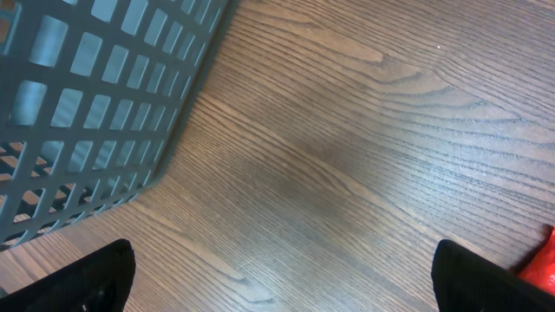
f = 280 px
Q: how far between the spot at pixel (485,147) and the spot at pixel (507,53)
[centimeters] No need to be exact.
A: 9 cm
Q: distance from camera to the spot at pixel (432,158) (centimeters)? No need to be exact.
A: 27 cm
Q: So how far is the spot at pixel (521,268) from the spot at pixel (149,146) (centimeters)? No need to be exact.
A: 37 cm
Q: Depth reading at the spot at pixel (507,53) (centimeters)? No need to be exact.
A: 25 cm
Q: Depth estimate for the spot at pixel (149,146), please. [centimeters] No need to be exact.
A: 28 cm
